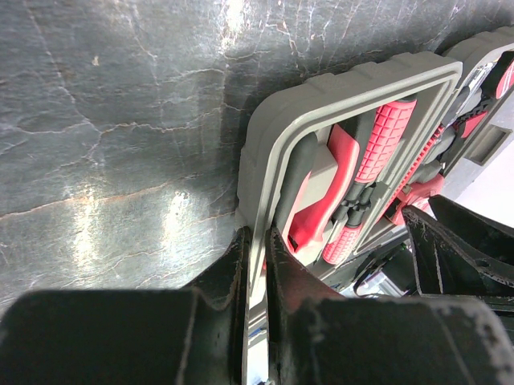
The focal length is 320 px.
the moulded grey plastic case at (297, 111) left-right relation to gripper: right
